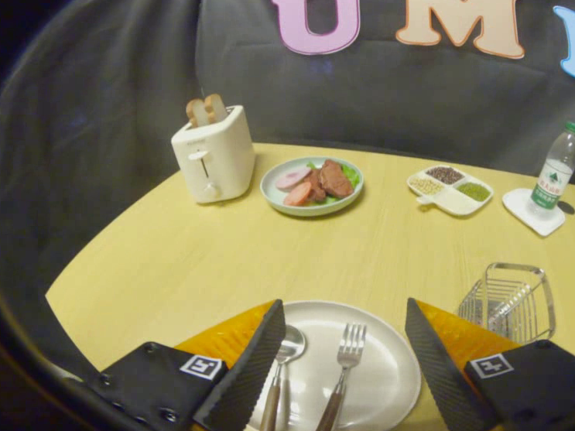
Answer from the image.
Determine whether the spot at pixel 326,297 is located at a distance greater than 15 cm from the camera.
Yep
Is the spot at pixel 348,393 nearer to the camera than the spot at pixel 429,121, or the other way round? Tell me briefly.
The spot at pixel 348,393 is closest.
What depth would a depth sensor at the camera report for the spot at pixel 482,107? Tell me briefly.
I'd say 42.1 cm.
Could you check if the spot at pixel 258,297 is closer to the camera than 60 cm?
Yep
